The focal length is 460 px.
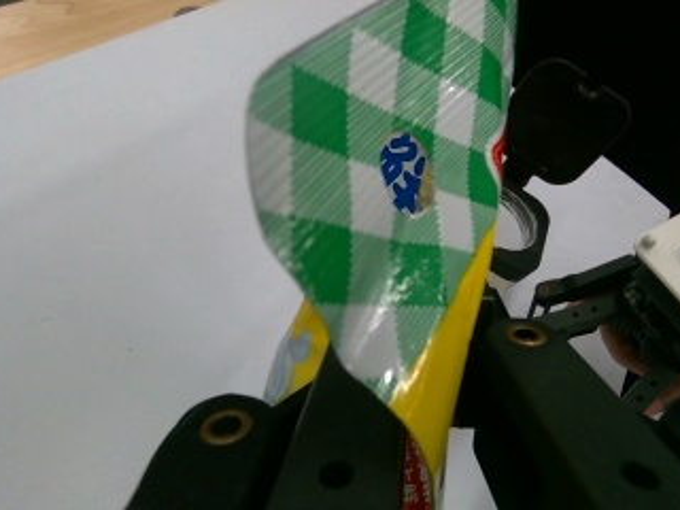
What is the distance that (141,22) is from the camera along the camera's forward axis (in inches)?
17.07

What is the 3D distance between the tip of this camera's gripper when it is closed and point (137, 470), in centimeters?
20.8

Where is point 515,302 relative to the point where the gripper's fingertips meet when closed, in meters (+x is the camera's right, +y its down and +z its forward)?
(0.130, 0.034, 0.267)

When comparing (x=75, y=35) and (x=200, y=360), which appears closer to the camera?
(x=200, y=360)

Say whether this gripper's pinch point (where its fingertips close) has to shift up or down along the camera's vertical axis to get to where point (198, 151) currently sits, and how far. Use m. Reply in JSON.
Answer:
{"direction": "up", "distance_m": 0.085}

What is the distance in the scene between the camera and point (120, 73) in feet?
1.215

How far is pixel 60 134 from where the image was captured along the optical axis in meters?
0.328

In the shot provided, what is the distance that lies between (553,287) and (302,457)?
0.753 feet

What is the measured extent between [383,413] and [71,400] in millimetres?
246

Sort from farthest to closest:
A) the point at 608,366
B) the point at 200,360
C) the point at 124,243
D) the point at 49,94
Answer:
1. the point at 608,366
2. the point at 49,94
3. the point at 124,243
4. the point at 200,360

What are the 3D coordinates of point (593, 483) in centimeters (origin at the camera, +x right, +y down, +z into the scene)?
(2.6, 2.4, 4.6)

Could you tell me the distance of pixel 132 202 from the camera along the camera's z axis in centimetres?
31.8

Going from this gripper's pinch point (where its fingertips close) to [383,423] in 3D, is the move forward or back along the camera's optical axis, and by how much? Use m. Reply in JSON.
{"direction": "back", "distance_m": 0.053}

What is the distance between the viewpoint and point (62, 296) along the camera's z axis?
0.903 ft

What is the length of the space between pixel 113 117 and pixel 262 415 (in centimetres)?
34.7

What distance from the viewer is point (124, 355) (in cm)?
26.9

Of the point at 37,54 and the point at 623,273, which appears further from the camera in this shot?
the point at 37,54

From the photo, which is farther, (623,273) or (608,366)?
(608,366)

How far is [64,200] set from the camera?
305mm

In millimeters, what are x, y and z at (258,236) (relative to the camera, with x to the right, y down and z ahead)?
(-58, -13, 334)

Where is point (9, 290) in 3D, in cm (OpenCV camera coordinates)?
(-18.5, 2.0, 26.9)

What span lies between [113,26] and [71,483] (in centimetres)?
37.3

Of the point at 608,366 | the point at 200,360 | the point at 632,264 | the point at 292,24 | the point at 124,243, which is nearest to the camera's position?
the point at 632,264

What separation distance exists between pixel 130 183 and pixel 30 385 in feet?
0.462

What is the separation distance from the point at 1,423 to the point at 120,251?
109 millimetres

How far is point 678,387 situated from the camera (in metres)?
0.211

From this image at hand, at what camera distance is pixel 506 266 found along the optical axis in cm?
28.6
